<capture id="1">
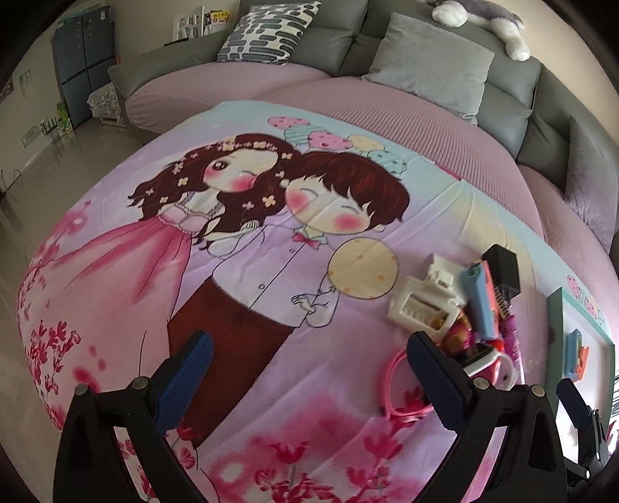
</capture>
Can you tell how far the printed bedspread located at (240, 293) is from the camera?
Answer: 178 mm
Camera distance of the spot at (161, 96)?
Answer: 562 mm
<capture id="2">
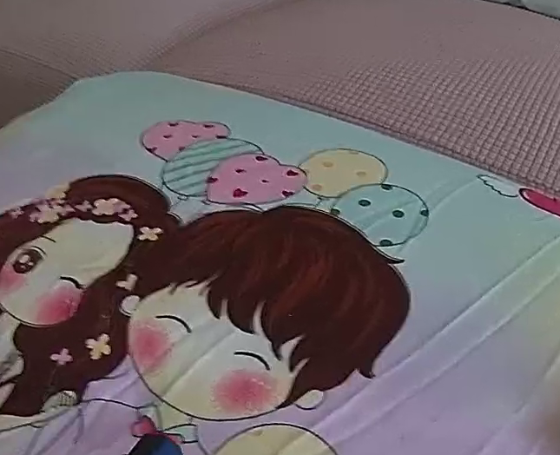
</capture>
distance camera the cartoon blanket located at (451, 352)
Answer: 240 mm
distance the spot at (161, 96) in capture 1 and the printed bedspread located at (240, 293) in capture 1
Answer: 881 mm
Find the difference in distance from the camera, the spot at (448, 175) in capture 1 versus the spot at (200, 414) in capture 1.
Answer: 182 mm
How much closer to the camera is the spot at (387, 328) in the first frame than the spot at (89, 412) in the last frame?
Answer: 56 mm
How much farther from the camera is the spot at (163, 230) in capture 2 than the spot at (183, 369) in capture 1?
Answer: 235 mm
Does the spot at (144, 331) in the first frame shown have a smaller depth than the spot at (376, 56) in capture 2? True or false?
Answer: True
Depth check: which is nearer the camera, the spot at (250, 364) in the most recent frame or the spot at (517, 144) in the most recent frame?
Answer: The spot at (250, 364) in the most recent frame
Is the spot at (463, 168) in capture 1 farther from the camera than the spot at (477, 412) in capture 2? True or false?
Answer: True
